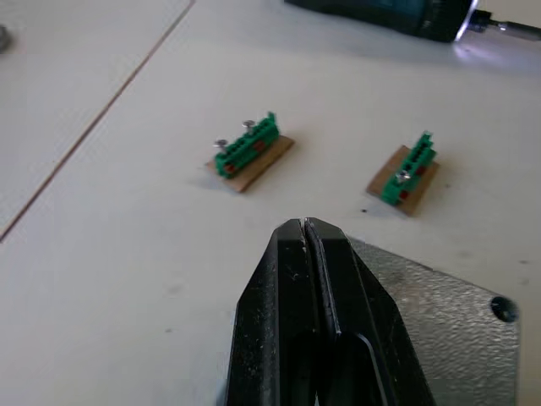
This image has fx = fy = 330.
### Give the depth of the small green terminal block located at (402, 182) relative to the camera. Use millimetres. Just the number.
174

### I'm curious how wide the small green terminal block located at (402, 182) is. Use millimetres. Just the number.
12

### For this image, determine the depth of the small silver screw located at (221, 144). Use millimetres. Just the number.
180

